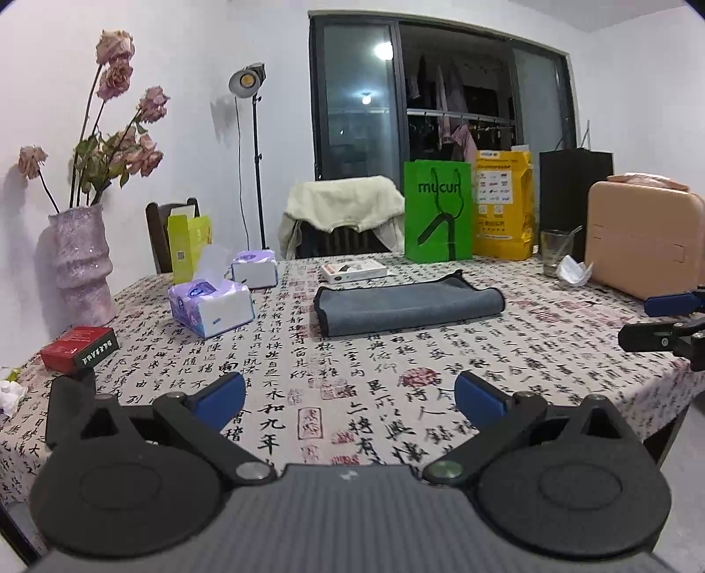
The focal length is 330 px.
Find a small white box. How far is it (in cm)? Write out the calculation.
Pixel: (353, 271)
Edges: (321, 274), (386, 268)
Span in the image = sqrt((386 - 321)**2 + (274 - 268)**2) = 65 px
Real span ~ 14.5 cm
Distance = focal length * real span / span in the image = 330 * 14.5 / 65 = 73.6 cm
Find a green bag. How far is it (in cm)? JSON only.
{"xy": [439, 210], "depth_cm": 81.5}
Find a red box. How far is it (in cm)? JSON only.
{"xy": [79, 348], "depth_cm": 34.8}
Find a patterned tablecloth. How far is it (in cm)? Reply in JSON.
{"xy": [353, 397], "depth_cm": 32.1}
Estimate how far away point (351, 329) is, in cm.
45.3
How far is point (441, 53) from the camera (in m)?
2.845
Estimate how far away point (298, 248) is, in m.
1.645
